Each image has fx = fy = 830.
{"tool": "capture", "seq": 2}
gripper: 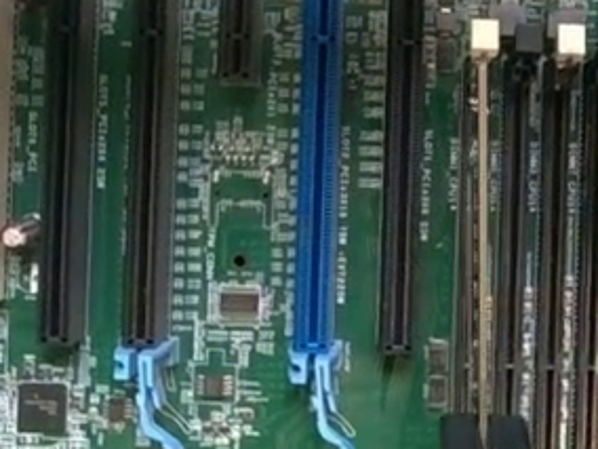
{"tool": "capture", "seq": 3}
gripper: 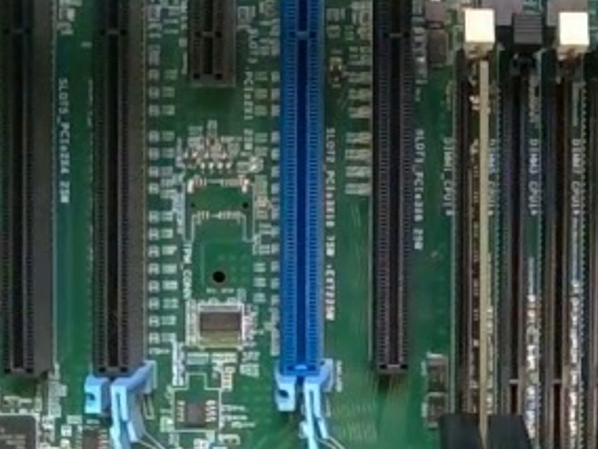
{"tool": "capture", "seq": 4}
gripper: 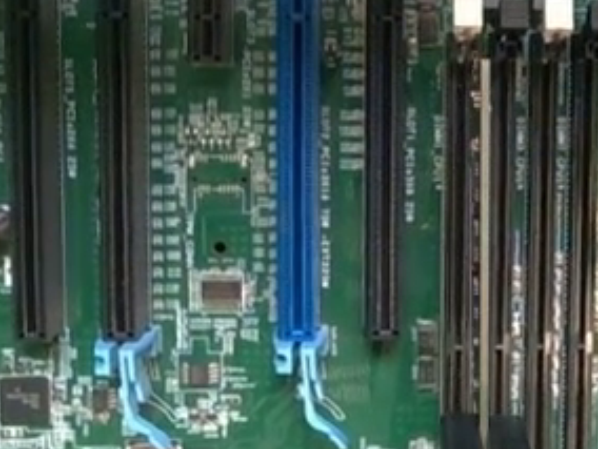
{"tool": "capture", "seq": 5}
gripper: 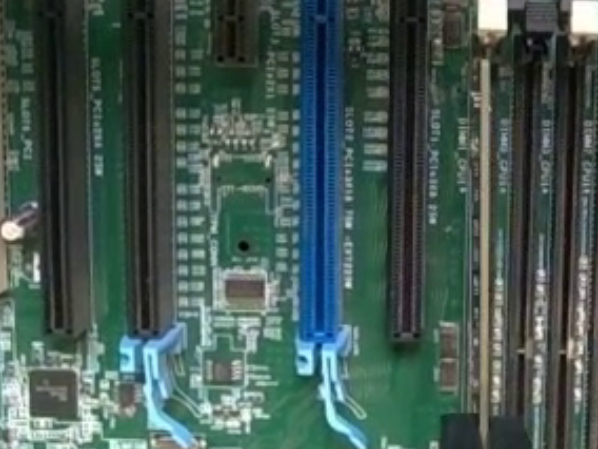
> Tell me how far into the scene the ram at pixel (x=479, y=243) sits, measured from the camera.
About 201 mm.
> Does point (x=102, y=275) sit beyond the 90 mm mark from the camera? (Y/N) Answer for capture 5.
Y
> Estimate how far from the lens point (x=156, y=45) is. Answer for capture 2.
It's about 206 mm away.
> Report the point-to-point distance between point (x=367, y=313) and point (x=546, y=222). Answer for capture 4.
They're about 50 mm apart.
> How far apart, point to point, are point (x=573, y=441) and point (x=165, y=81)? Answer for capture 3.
About 129 mm, straight-line.
